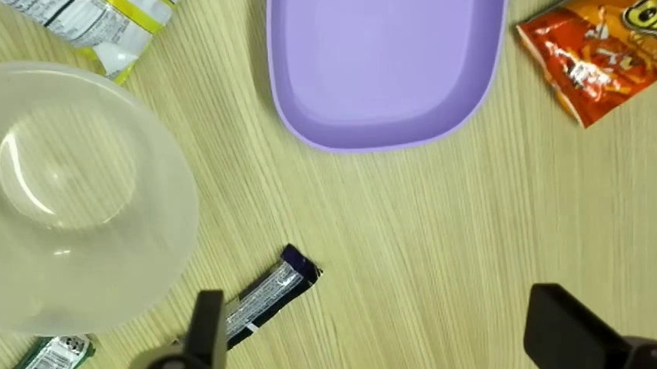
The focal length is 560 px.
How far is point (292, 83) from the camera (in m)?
0.45
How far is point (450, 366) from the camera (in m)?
0.63
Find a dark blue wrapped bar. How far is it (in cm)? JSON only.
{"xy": [273, 294], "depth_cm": 52.0}
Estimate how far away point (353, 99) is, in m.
0.47
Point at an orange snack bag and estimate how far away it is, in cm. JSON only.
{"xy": [603, 48], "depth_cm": 44.7}
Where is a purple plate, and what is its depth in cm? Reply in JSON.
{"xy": [388, 133], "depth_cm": 47.5}
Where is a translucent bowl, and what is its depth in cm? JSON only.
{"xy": [39, 198], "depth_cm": 46.0}
